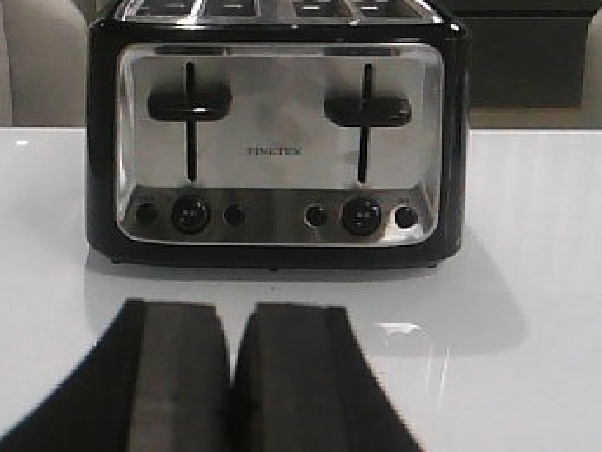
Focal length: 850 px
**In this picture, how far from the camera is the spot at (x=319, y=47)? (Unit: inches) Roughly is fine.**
The camera sees the spot at (x=319, y=47) at a depth of 21in.

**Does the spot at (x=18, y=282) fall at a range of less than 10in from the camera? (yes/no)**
no

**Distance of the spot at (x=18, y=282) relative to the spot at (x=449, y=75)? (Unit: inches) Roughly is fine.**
A straight line from the spot at (x=449, y=75) to the spot at (x=18, y=282) would be 12in long.

